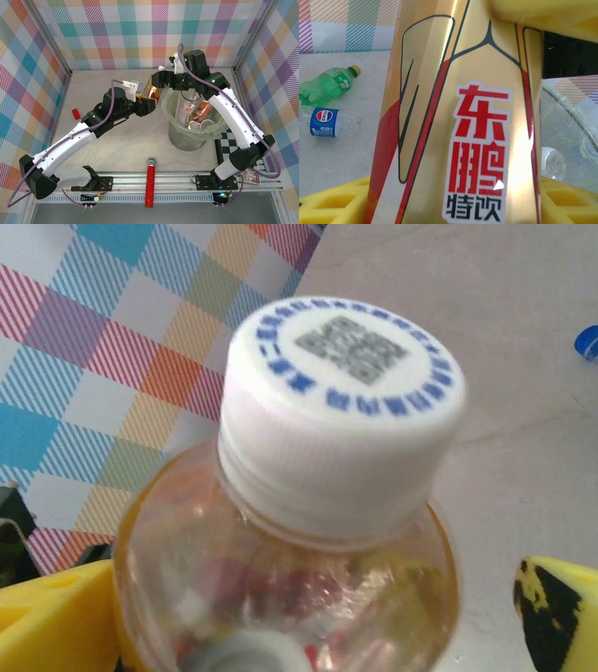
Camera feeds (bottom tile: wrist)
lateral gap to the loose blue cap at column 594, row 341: Right 257 mm.
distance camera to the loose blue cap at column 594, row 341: 374 mm.
